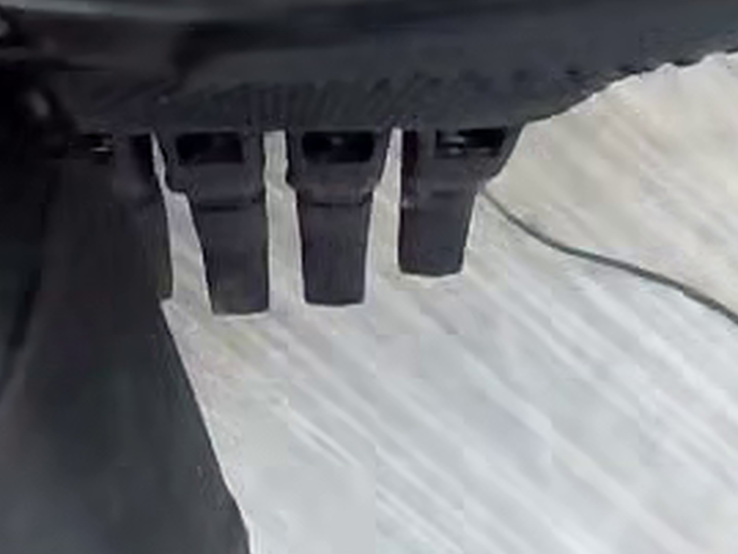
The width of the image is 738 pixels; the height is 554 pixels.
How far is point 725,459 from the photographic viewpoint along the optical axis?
0.749 meters

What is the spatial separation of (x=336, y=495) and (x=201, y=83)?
0.649 metres

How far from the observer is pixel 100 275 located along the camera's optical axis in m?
0.065

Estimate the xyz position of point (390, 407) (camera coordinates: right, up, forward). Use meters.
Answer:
(0.015, -0.106, 0.707)

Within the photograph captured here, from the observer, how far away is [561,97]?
88mm

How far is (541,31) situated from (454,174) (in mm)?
78

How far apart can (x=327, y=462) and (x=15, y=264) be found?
0.658m

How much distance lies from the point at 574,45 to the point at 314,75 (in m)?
0.023

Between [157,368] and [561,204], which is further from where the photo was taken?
[561,204]

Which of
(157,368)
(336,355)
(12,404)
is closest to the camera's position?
(12,404)

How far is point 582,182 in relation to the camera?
74.5 centimetres

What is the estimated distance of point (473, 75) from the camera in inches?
3.05

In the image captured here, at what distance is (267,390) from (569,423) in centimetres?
25.1

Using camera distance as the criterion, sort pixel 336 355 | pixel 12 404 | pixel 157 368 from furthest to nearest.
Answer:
pixel 336 355 → pixel 157 368 → pixel 12 404

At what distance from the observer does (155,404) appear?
2.86 inches

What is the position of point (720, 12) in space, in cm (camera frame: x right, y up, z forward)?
(2.8, 2.1, 6.8)

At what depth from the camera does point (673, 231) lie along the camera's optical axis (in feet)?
2.476

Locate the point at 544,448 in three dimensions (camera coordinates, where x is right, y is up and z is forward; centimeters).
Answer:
(14.1, -13.8, 72.3)

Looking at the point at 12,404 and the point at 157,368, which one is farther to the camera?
the point at 157,368

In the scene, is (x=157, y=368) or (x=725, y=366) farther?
(x=725, y=366)

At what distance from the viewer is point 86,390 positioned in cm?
6.2

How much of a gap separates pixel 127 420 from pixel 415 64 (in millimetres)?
39

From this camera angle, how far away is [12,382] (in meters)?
0.055
